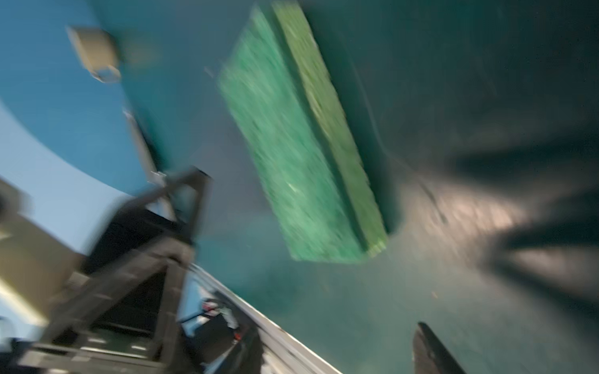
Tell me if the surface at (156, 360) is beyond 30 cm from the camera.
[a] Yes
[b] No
[b]
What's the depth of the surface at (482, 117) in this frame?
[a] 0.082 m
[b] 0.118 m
[a]
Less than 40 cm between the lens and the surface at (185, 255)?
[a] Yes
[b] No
[a]
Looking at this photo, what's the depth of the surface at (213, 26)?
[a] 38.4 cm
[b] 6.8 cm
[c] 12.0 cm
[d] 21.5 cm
[d]
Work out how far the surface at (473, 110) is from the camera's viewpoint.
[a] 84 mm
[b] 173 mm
[a]
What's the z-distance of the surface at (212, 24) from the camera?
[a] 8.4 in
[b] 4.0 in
[a]
